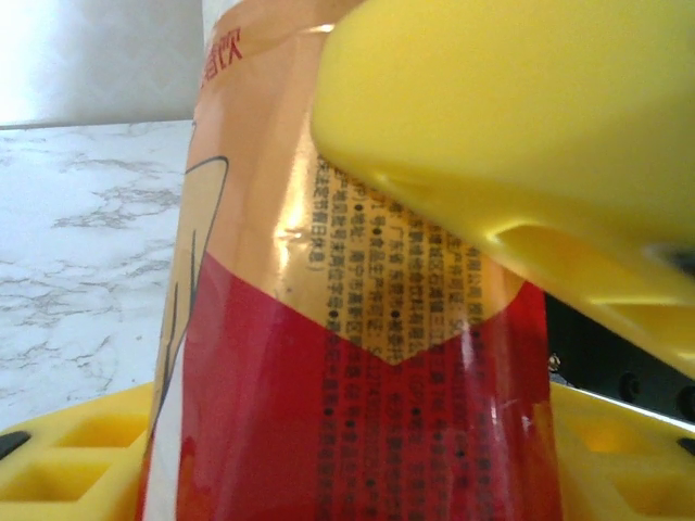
Find the depth of point column 154, row 73.
(A) 50.5 centimeters
(B) 90.6 centimeters
(C) 291.9 centimeters
(D) 162.6 centimeters
Answer: (A) 50.5 centimeters
Find the depth of point column 294, row 295.
(A) 5.2 centimeters
(B) 10.1 centimeters
Answer: (A) 5.2 centimeters
Find the depth of point column 262, row 30.
(A) 11.8 centimeters
(B) 3.0 centimeters
(C) 6.0 centimeters
Answer: (C) 6.0 centimeters
Find the depth of point column 240, row 16.
(A) 6.2 centimeters
(B) 13.4 centimeters
(C) 1.3 centimeters
(D) 2.8 centimeters
Answer: (A) 6.2 centimeters
